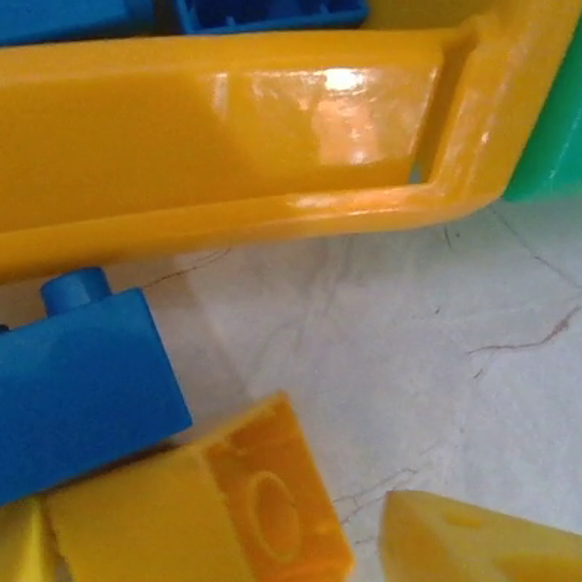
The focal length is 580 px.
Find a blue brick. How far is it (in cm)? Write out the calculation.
Position in the image: (36, 398)
Edges: (13, 329), (69, 481)
Size in the image = sqrt((69 - 13)^2 + (481 - 329)^2) = 162 px
Physical size: about 2.0 cm
Distance = focal length * physical size / size in the image = 580 * 2.0 / 162 = 7.2 cm
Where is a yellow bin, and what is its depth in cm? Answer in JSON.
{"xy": [44, 140], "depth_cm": 6.5}
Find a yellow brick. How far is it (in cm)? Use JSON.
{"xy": [199, 538], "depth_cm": 7.3}
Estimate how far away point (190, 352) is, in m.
0.10
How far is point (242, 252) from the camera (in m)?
0.11
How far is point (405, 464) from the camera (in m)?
0.11
